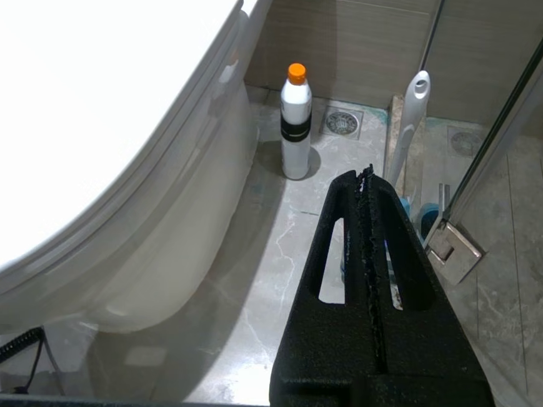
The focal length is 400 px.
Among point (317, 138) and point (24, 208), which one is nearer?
point (24, 208)

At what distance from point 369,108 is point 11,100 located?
0.742m

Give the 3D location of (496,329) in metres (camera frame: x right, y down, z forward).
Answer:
(0.370, 0.209, 0.627)

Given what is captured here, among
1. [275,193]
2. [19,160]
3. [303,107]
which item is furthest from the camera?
[275,193]

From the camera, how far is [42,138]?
1.287ft

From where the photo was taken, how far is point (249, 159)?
86.1 cm

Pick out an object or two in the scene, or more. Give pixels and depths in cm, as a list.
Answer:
- orange cap [297, 73]: 66.1 cm

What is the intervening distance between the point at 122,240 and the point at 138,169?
74 millimetres

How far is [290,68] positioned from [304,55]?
11.20 inches

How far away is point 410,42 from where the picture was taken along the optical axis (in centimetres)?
82.0

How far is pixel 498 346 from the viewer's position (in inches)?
24.09

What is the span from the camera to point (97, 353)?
2.293 feet

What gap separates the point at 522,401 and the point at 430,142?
1.696 ft

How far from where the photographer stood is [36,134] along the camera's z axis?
0.396 metres

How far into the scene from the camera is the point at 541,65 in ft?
0.871

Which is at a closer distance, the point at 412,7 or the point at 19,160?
the point at 19,160

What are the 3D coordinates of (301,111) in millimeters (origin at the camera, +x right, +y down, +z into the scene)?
(51, -158, 691)

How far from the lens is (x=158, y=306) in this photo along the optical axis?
0.680 m
